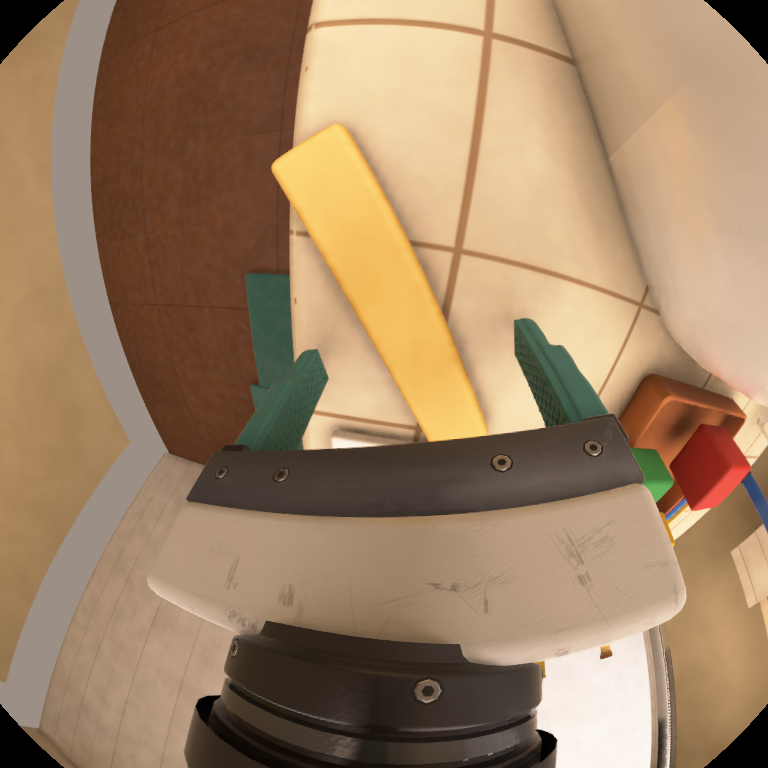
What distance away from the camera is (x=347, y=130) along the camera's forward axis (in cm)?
9.8

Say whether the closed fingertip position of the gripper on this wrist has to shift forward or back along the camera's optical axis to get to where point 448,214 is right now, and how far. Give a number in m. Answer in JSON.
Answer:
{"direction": "back", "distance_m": 0.026}

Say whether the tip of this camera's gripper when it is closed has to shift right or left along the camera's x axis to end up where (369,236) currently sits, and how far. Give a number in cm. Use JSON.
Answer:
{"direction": "left", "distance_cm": 2.2}

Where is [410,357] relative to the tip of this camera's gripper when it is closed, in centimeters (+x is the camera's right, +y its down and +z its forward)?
(-0.2, 0.3, 0.6)

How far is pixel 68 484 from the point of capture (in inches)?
49.19

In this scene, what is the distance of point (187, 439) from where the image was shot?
1.781 meters

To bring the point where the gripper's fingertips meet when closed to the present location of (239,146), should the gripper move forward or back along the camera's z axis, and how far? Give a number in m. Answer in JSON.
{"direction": "forward", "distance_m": 0.608}

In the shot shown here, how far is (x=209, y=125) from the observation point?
695 mm

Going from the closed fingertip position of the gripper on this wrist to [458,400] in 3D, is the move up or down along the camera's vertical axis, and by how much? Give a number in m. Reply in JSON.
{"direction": "down", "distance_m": 0.027}

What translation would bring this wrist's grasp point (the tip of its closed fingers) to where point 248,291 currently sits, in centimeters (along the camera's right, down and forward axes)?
(-55.7, -35.2, 93.2)

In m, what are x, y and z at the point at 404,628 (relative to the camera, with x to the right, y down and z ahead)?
(0.003, 0.036, 0.034)

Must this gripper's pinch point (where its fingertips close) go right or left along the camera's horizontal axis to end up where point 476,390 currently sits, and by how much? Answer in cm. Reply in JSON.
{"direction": "right", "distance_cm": 4.2}

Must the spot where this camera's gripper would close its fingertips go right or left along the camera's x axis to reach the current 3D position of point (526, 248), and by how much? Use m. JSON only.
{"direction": "right", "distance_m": 0.055}

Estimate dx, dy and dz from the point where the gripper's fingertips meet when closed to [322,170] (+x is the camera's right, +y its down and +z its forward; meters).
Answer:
(-0.043, -0.075, -0.045)

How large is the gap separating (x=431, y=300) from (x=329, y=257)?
52 millimetres

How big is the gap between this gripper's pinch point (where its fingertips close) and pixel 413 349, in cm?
0.3

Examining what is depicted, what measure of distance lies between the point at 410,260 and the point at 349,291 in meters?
0.033

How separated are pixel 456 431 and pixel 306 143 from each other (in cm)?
17.8

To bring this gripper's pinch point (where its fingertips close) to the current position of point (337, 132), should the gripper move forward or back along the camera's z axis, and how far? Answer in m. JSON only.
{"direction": "back", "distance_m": 0.056}

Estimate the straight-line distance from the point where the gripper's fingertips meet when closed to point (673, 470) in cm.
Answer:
23.5
